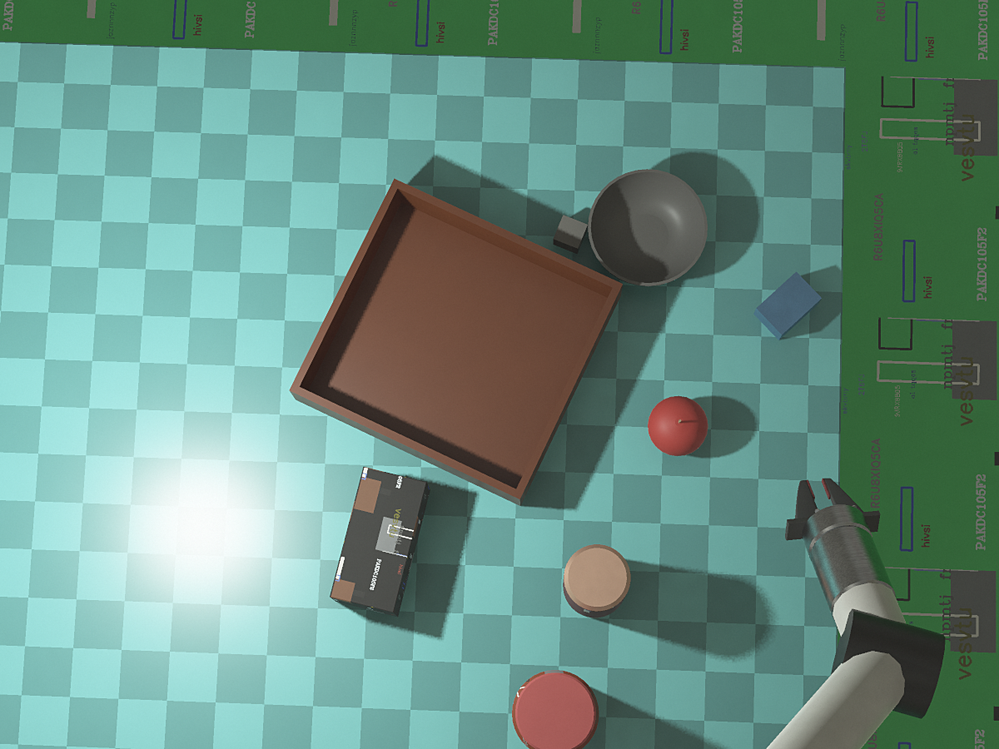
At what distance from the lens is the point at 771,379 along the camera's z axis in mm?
2452

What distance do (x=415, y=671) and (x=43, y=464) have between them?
447 millimetres

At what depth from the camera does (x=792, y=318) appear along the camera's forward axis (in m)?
2.429

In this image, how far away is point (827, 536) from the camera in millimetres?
2086

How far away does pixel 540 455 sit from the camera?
2.377 metres

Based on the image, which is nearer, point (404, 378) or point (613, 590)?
point (613, 590)

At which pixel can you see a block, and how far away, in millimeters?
(787,305), 2431 millimeters

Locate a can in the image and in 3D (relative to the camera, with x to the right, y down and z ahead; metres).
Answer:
(596, 581), at (0.096, 0.204, 2.300)

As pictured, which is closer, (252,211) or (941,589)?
(252,211)

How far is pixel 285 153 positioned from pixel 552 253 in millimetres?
319

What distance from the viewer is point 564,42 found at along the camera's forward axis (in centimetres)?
349.6

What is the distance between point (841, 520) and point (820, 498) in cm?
33.8

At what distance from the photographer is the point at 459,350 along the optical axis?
246.0 centimetres

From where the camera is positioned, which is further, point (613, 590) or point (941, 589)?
point (941, 589)

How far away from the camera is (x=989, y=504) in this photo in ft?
11.065

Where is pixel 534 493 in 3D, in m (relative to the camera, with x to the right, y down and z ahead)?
(0.036, 0.125, 2.437)

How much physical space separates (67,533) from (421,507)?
0.378 metres

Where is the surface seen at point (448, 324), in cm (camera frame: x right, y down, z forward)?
(-5.4, -5.3, 246.5)

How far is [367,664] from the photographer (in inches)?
94.96
